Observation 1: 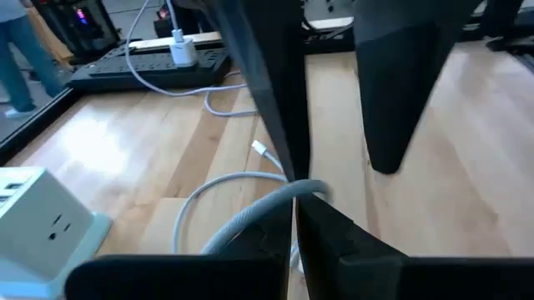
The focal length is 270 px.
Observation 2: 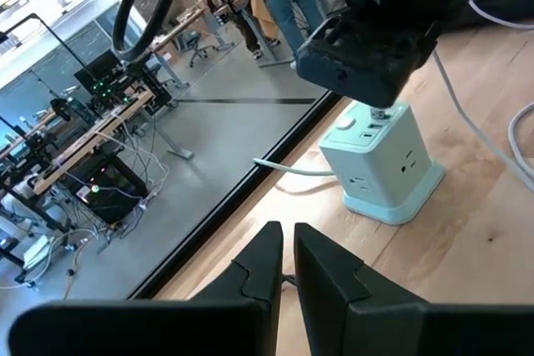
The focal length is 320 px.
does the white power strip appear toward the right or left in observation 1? Left
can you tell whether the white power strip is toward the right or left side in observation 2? Right
